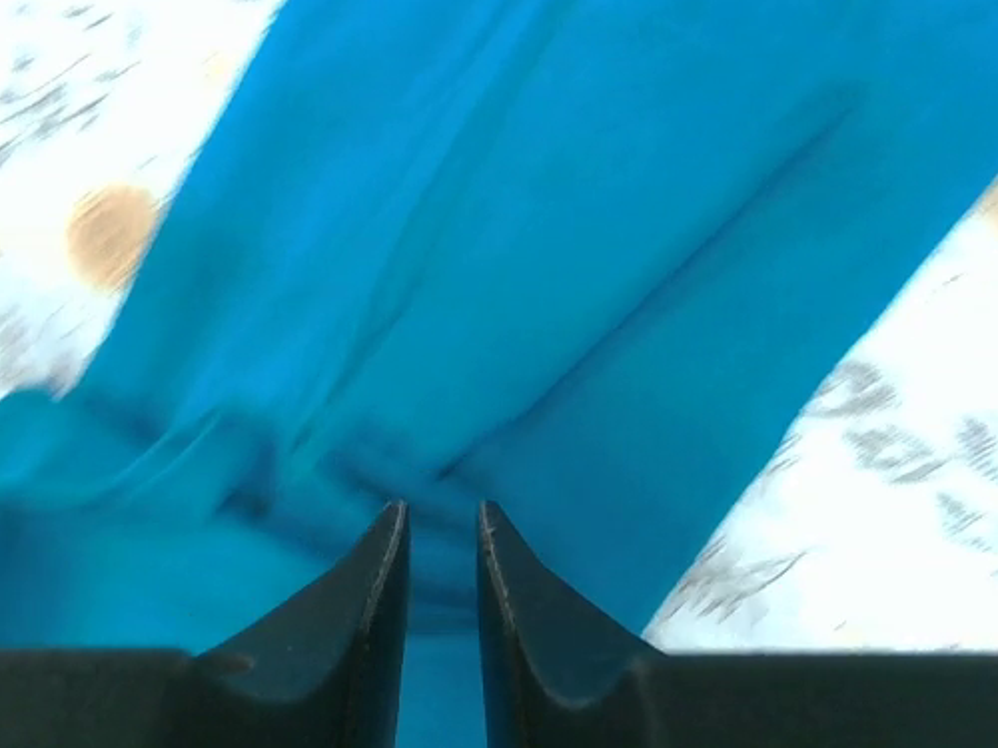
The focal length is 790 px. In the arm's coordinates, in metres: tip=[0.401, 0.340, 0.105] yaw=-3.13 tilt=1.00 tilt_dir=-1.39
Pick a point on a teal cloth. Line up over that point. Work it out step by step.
Teal cloth: pixel (541, 210)
Going straight down, the gripper lands at: (513, 513)
Error right in the image ≈ 0.010 m
Error up in the image ≈ 0.087 m
Image right, in the arm's axes = (cos(yaw), sin(yaw)) = (cos(-3.13), sin(-3.13)) = (-1.000, -0.012)
Image up, in the arm's axes = (-sin(yaw), cos(yaw)) = (0.012, -1.000)
Move = error right · image right + error up · image up = 0.010 · (-1.000, -0.012) + 0.087 · (0.012, -1.000) = (-0.009, -0.087) m
Target = tip + move = (0.401, 0.340) + (-0.009, -0.087) = (0.392, 0.253) m
Distance to move = √((-0.009)² + (-0.087)²) = 0.087 m
Lined up before the move (within 0.02 m)? 0.087 ≥ 0.02, so no
